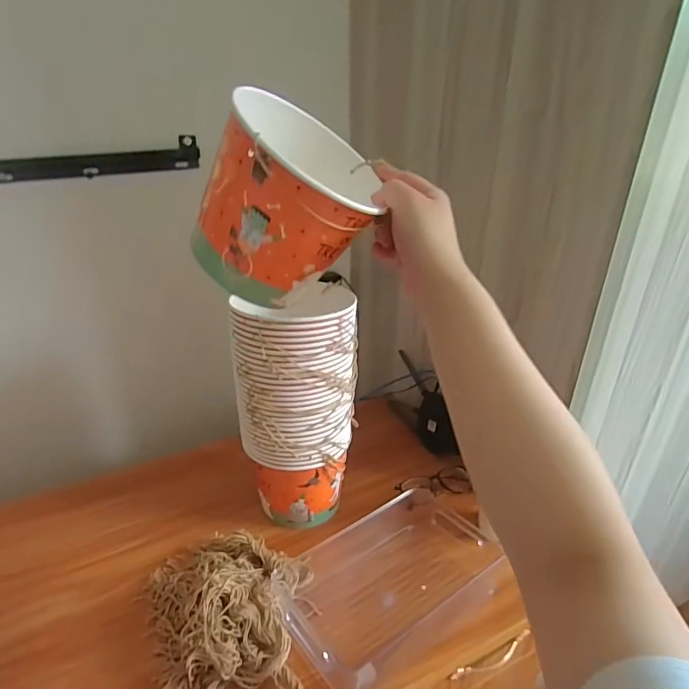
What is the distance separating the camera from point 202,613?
478mm

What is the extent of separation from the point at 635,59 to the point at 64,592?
0.942 meters

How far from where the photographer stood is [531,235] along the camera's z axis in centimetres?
66.9

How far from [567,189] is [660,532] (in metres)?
0.817

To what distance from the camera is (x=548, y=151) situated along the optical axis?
63.3 cm

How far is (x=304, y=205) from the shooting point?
37.4cm

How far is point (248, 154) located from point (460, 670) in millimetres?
663

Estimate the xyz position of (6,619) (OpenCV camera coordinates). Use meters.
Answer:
(-0.453, 0.368, 0.521)

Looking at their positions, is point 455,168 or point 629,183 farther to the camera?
point 455,168

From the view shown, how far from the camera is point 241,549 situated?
0.598 m

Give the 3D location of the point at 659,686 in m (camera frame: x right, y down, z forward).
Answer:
(0.157, 0.174, 0.228)

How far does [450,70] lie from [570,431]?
0.622 meters

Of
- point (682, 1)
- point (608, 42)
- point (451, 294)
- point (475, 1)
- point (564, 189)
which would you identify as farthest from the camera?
point (475, 1)

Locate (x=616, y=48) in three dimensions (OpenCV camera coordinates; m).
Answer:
(0.279, -0.304, 0.553)

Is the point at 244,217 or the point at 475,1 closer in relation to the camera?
the point at 244,217

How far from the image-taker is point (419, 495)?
0.719m

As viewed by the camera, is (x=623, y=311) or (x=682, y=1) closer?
(x=682, y=1)

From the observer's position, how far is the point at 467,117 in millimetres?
733

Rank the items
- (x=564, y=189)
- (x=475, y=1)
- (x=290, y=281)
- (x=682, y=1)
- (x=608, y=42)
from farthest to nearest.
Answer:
(x=475, y=1) → (x=564, y=189) → (x=608, y=42) → (x=682, y=1) → (x=290, y=281)

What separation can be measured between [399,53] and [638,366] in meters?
0.621

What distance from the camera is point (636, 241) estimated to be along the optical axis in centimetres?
58.5

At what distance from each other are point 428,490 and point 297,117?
55.5 cm

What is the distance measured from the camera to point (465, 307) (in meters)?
0.370
